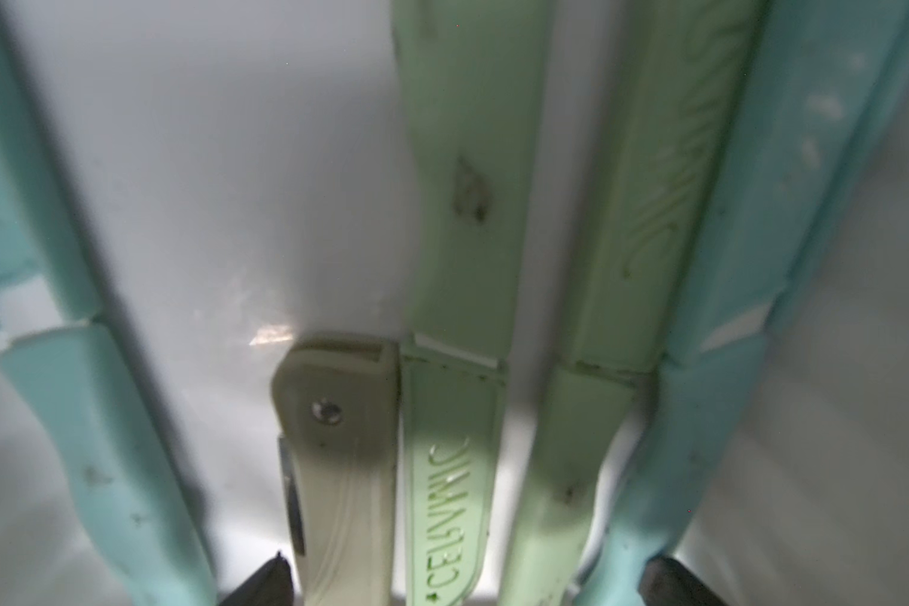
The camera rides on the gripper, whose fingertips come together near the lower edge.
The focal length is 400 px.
1. How much left-right adjustment before the fingers are lined up with the beige folding knife seen at (344, 528)? Round it. Reply in plain English.
I need to move sideways to line up with the beige folding knife seen at (344, 528), and the move is 1 inch left.
2. If the gripper were to line up with the teal knife seen at (107, 460), would it shift left or right? Reply in plain English.
Horizontally, the teal knife seen at (107, 460) is offset from the gripper to the left.
3. What translation of the gripper, in its own frame, lands the fingertips on the green sheathed knife seen at (449, 497)? Round it. Reply in plain English.
Getting the fingertips onto the green sheathed knife seen at (449, 497) requires moving 0 inches left, 1 inch up and 0 inches back.
4. Estimate how far from the lens the teal knife seen at (107, 460) is. Round it. Reply in plain English.
In this image, the depth of the teal knife seen at (107, 460) is roughly 3 inches.
